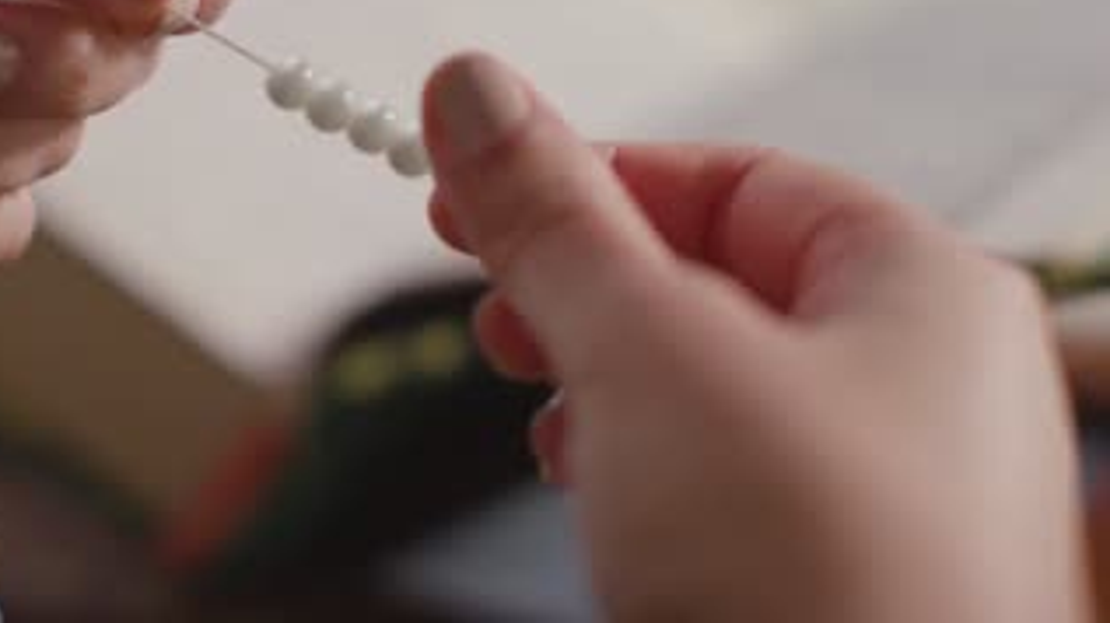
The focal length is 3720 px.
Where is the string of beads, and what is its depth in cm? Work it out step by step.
Position in the image: (348, 113)
Opposite edges: (271, 68), (428, 166)
Apparent size = √((428 − 271)² + (166 − 68)²) = 185 px
True size ≈ 2.4 cm
Depth = focal length × true size ÷ apparent size = 3720 × 2.4 ÷ 185 = 48.3 cm
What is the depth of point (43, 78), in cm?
48.6
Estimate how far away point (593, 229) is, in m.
0.407
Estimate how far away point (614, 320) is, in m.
0.397
